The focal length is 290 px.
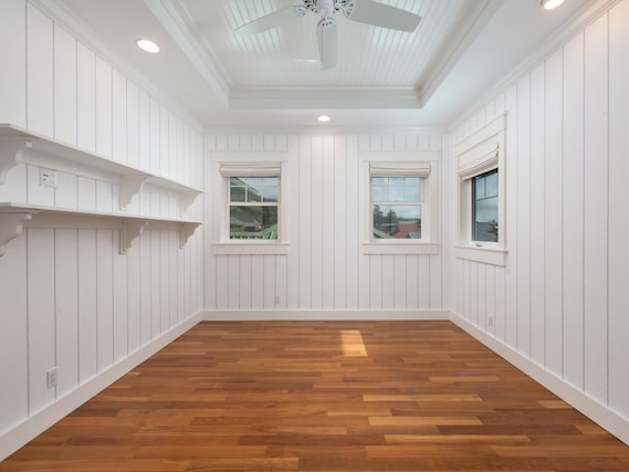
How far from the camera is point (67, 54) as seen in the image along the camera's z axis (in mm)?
1863

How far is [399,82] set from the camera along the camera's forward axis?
306 centimetres

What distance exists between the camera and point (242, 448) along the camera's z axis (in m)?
1.55

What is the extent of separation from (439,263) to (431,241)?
0.30 m

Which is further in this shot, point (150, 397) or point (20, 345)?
point (150, 397)

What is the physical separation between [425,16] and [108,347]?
10.9ft

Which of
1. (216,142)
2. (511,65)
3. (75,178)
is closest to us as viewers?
(75,178)

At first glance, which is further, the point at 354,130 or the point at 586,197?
the point at 354,130

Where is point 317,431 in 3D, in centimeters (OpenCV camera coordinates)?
(2, 110, 165)

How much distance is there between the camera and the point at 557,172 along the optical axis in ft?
6.46

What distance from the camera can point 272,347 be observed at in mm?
2881

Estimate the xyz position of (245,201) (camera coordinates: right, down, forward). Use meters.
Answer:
(-0.90, -0.46, 3.96)

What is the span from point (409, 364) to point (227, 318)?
233 centimetres

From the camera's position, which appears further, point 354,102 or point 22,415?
point 354,102

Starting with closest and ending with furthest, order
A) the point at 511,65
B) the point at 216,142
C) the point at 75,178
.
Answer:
the point at 75,178 < the point at 511,65 < the point at 216,142

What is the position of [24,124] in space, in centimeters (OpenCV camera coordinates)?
(-150, -58, 160)

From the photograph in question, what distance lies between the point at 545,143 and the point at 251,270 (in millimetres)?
3230

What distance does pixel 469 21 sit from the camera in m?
2.07

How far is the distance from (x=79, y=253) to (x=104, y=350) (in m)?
0.74

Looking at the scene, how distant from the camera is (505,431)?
5.30 ft

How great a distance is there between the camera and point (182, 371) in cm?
241

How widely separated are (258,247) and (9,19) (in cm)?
269

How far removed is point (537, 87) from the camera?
7.04 feet
